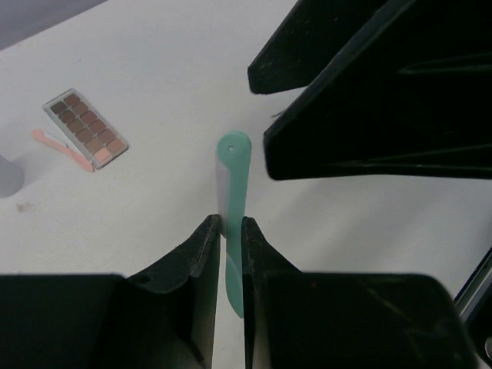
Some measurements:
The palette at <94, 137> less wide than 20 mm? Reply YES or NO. NO
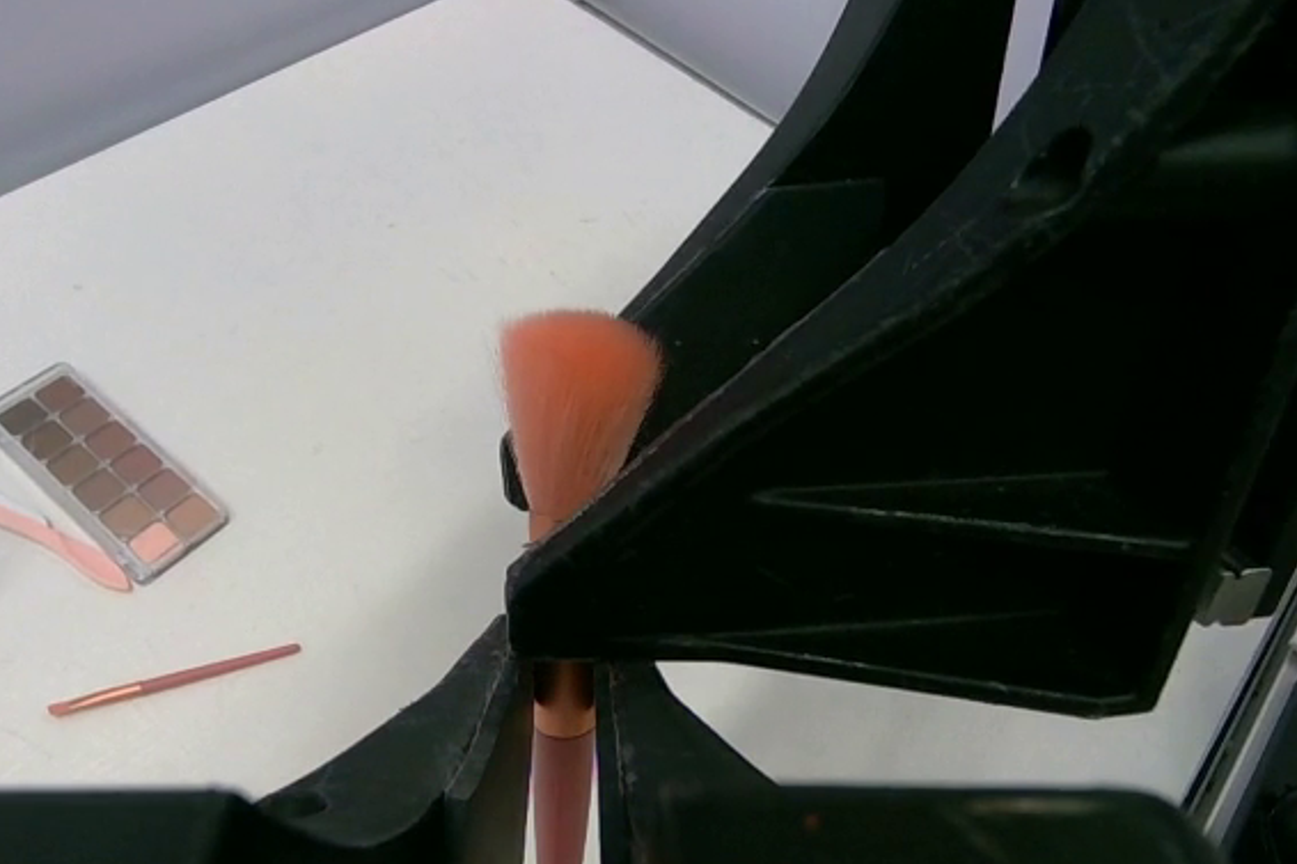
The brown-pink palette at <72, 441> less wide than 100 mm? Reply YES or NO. YES
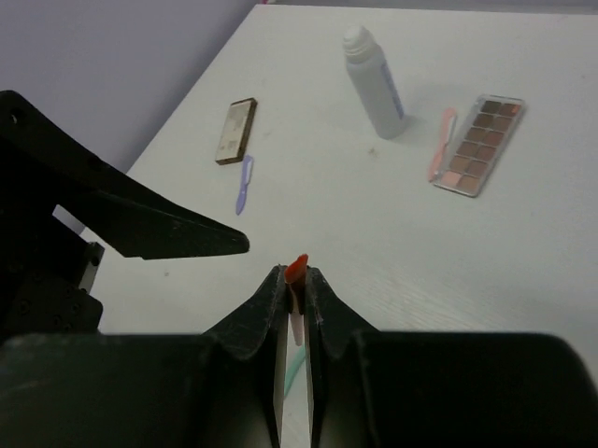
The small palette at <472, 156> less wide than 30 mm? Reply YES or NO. NO
